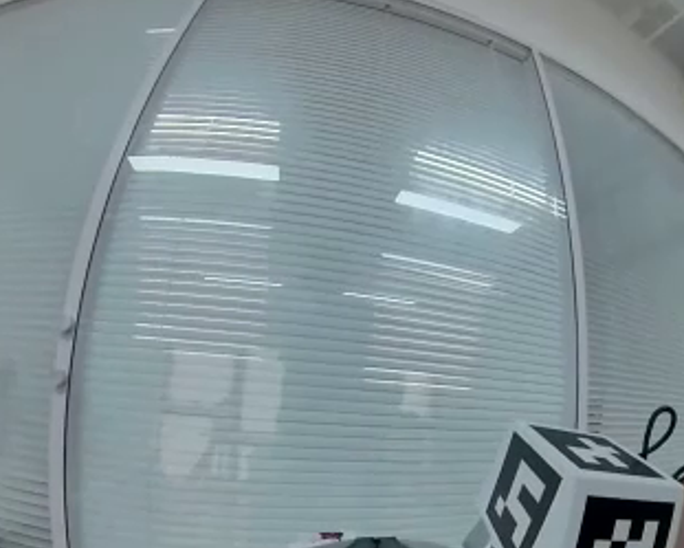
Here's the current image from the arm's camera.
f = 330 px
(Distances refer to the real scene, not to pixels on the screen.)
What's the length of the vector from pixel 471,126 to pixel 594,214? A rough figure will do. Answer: 17 inches.
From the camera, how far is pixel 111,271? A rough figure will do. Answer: 24 inches.
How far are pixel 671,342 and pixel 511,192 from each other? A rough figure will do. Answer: 29 inches.
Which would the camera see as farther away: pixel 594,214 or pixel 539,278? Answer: Pixel 594,214.
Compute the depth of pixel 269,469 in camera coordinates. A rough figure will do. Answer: 20 inches.
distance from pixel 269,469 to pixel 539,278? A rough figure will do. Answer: 29 inches.
